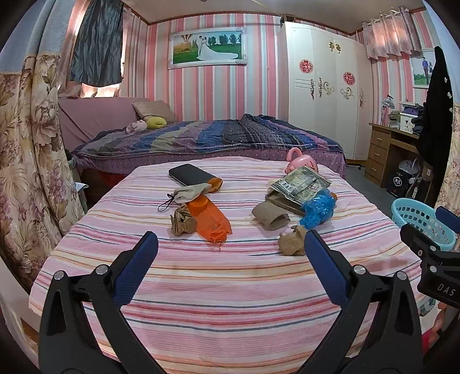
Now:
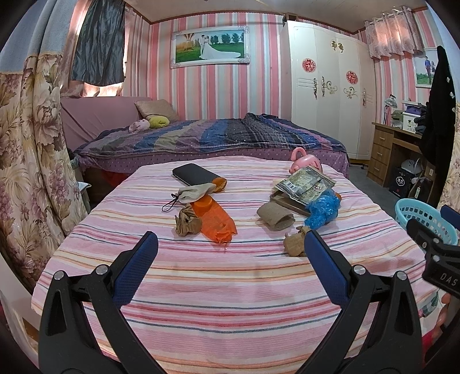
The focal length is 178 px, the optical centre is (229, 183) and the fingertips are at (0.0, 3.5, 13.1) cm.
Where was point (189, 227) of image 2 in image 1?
[184, 226]
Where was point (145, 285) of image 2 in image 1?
[142, 284]
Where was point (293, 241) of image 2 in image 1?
[288, 240]
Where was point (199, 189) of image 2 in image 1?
[194, 189]
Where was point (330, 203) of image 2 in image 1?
[325, 203]
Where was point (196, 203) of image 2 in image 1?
[192, 203]
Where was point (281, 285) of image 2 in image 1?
[275, 284]
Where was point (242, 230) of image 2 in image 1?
[237, 230]
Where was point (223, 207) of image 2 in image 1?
[218, 207]
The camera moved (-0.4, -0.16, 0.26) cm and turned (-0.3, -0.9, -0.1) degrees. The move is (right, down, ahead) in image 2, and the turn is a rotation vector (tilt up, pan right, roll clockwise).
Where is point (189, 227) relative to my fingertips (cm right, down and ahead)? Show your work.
Match in image 1: (184, 226)
Lens distortion: small
With the camera's turn undone = (184, 226) rotated by (0.3, 0.9, 0.1) degrees = (187, 225)
Disparity in x = 187 - 189 = -2 px, too small to triangulate
Depth by eye ~ 27.6 cm
Right of the camera ~ -6.6 cm
Down from the camera ~ 7.1 cm
From the fingertips = (right, down, depth) - fingertips = (-6.6, 7.1, 27.6) - (0.0, 3.5, 13.1) = (-6.6, 3.6, 14.5) cm
Between the fingers? no
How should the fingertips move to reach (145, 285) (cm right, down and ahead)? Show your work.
Match in image 1: (142, 284)
Lens distortion: too large to triangulate
Depth by eye ~ 18.5 cm
Right of the camera ~ -11.0 cm
Down from the camera ~ 13.4 cm
From the fingertips = (right, down, depth) - fingertips = (-11.0, 13.4, 18.5) - (0.0, 3.5, 13.1) = (-11.0, 9.9, 5.4) cm
Between the fingers? no
